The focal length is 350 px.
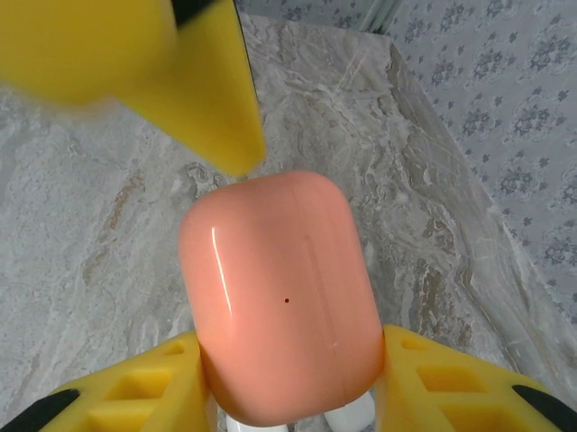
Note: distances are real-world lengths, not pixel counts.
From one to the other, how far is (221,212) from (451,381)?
0.060 meters

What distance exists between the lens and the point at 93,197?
12.93 inches

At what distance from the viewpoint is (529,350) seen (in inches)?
16.09

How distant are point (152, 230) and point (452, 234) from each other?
0.369 m

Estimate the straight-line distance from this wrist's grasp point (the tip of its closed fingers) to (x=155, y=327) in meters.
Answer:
0.234

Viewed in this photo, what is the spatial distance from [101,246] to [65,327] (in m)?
0.072

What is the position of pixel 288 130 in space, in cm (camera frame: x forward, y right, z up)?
(46.0, -0.2, 11.2)

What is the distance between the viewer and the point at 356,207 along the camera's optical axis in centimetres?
43.2

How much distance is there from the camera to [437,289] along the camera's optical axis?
40.9 cm

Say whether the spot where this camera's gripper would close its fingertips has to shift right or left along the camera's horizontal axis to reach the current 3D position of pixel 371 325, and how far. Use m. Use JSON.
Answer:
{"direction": "right", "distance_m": 0.018}

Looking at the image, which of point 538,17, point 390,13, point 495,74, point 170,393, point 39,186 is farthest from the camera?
point 390,13

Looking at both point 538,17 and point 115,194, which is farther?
point 538,17

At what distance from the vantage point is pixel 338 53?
0.596 meters

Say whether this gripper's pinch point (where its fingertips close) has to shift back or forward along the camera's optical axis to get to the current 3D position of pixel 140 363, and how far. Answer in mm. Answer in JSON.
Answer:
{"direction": "back", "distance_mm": 19}

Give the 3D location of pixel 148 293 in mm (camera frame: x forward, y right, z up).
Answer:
(302, -122, -67)

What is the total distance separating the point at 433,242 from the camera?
0.445 metres

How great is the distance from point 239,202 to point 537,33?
58.0 centimetres

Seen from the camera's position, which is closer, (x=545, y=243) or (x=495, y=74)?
(x=545, y=243)

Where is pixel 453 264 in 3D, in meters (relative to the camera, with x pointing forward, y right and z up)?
(0.438, 0.205, -0.060)

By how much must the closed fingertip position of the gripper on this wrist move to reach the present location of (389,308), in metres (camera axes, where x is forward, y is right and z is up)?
(0.281, 0.105, -0.063)

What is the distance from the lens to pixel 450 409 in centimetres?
5.8

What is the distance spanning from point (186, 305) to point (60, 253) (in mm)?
114

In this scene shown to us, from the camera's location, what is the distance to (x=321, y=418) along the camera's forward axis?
0.296 meters

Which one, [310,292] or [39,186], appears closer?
[310,292]

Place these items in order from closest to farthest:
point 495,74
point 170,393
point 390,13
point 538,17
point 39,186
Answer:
point 170,393
point 39,186
point 538,17
point 495,74
point 390,13

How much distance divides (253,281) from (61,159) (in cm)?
34.2

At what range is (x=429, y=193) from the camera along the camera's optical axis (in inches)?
19.32
